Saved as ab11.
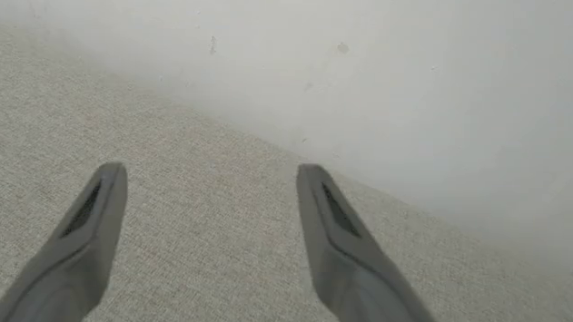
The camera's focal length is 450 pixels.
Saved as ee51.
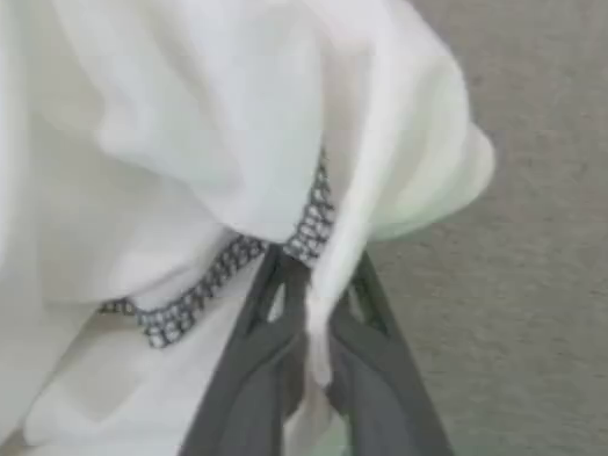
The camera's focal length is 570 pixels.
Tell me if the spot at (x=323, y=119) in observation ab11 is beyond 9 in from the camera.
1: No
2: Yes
2

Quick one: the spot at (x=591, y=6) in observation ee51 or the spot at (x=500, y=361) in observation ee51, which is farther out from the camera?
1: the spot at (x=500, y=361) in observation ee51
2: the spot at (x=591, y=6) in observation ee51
2

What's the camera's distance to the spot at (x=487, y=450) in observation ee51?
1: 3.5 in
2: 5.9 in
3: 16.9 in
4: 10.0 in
2

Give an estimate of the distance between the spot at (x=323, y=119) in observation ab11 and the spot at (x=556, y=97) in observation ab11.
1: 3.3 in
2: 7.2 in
2

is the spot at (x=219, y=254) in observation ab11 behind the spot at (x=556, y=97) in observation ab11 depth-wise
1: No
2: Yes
1

